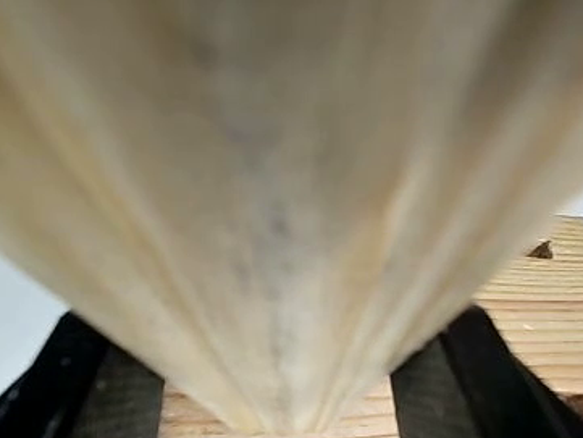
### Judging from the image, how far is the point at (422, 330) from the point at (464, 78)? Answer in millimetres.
32

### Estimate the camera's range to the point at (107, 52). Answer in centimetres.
5.2

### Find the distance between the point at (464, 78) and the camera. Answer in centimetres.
5.2

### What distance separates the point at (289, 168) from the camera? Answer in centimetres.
5.0

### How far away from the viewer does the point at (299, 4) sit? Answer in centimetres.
4.8

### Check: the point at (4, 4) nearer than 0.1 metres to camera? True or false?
true

